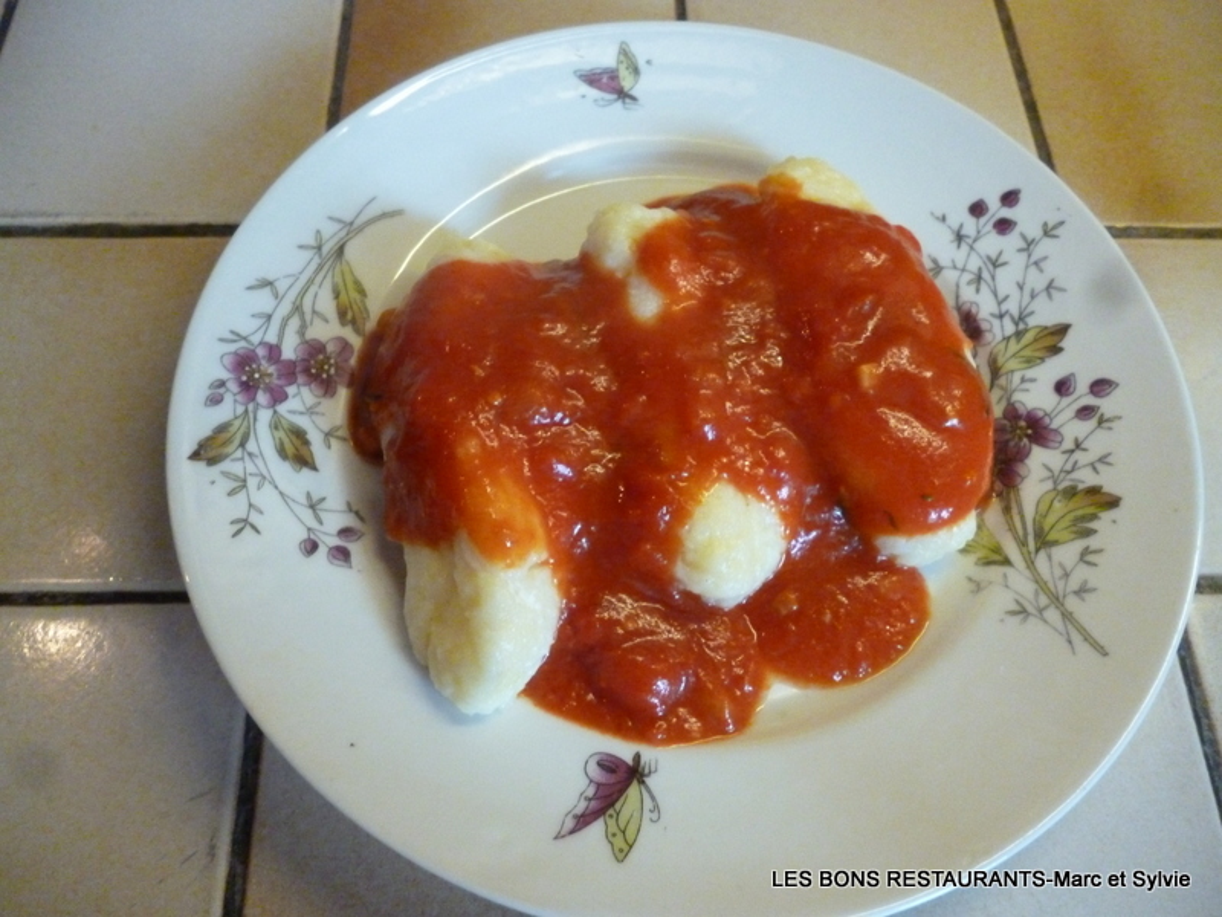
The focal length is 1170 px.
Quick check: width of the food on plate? 14.3 centimetres
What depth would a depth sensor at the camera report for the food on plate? 27.1 centimetres
